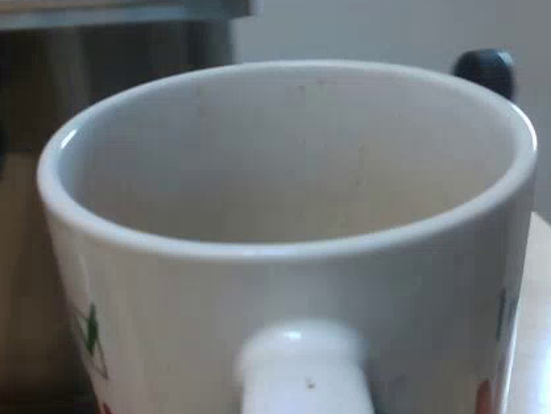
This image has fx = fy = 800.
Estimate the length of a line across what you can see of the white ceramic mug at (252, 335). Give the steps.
Real span ≈ 7.5 cm
Edge pixels: (78, 333), (511, 339)
Span in the image = √((511 − 78)² + (339 − 333)²) = 433 px
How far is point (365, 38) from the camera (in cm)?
95.1
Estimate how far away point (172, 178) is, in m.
0.167
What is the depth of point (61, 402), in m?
0.348
